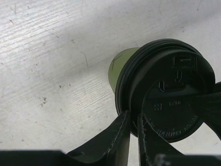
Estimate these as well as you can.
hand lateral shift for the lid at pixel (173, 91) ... Right by 3.2 centimetres.
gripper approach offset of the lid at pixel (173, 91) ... 2.2 centimetres.
